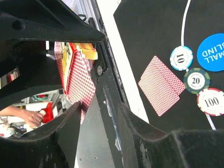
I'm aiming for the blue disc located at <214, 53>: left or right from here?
The blue disc located at <214, 53>? right.

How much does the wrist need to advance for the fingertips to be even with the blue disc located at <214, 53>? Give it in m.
About 0.081 m, forward only.

